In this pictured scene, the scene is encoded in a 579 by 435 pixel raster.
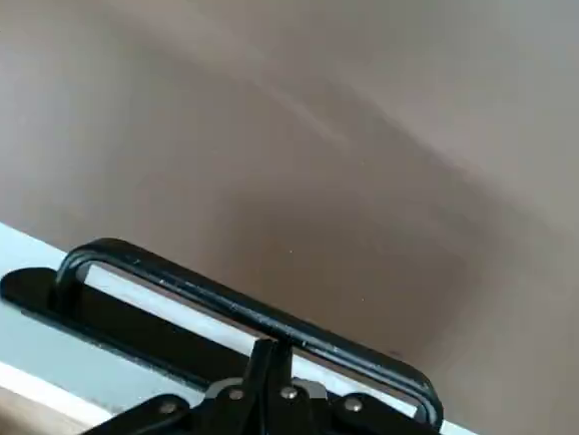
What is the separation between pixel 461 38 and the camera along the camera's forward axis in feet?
0.827

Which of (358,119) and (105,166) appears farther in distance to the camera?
(105,166)

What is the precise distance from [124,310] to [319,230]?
159 mm

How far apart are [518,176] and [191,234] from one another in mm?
243

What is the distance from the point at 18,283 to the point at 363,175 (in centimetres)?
21.2

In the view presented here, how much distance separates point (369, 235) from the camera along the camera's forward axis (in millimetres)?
289

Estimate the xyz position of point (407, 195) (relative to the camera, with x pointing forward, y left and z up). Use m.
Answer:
(0.279, -0.085, 0.016)

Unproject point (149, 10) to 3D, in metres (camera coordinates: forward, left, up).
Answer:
(0.271, 0.097, 0.144)

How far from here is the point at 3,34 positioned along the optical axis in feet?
0.943

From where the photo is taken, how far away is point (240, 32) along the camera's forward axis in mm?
268

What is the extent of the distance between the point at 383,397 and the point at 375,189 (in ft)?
0.496

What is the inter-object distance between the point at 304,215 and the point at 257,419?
0.190 meters

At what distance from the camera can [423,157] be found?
0.272 metres

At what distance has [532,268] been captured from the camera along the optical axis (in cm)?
28.0

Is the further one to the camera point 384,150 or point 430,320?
point 430,320

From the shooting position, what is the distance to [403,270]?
0.292 metres

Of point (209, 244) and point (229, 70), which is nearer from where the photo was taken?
point (229, 70)

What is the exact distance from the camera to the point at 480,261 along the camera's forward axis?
0.283 m

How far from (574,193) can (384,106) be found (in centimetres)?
14.6

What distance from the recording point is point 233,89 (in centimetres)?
27.7

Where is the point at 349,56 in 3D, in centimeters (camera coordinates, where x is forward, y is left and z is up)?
(26.3, -4.0, 10.9)
